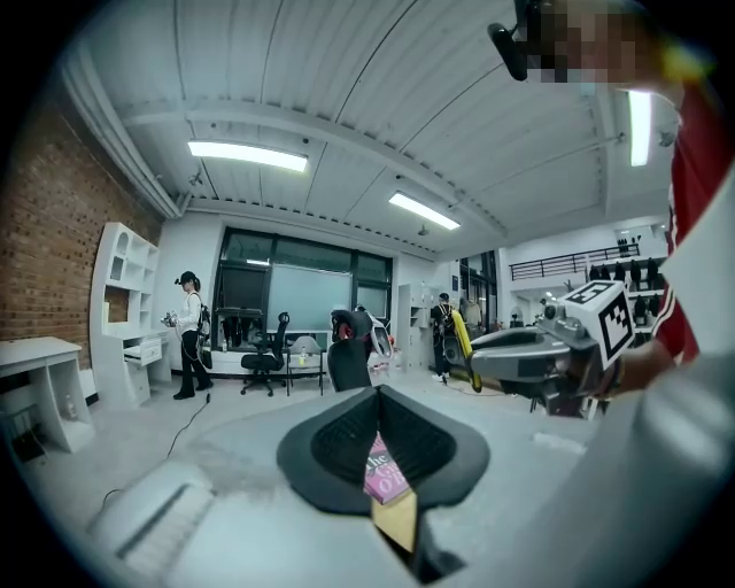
farthest of the spot at (272, 339) and the spot at (262, 182): the spot at (272, 339)
the spot at (331, 233) depth: 10.0 feet
camera-to-spot at (371, 202) distance: 8.1 feet
